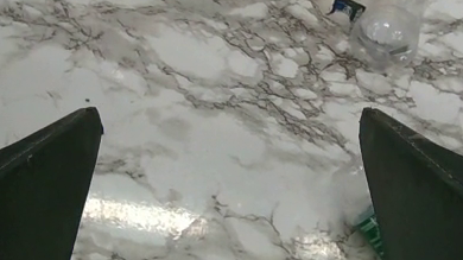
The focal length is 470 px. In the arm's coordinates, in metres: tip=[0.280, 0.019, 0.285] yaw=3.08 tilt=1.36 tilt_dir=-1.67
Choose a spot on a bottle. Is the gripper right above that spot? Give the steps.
Bottle: pixel (385, 32)
Spot straight below the gripper: (186, 234)
Offset right in the picture ≈ 0.168 m
Offset up in the picture ≈ 0.171 m
Picture right, in the arm's axes = (cos(yaw), sin(yaw)) = (cos(3.08), sin(3.08)) = (-0.998, 0.062)
Picture up, in the arm's axes = (-sin(yaw), cos(yaw)) = (-0.062, -0.998)
Move = offset right × picture right + offset up × picture up = 0.168 × (-0.998, 0.062) + 0.171 × (-0.062, -0.998) = (-0.178, -0.160) m
Target = tip + move = (0.280, 0.019) + (-0.178, -0.160) = (0.102, -0.141) m
Length of the move = √((-0.178)² + (-0.160)²) = 0.239 m
Lined up (within 0.02 m)? 0.239 ≥ 0.02, so no
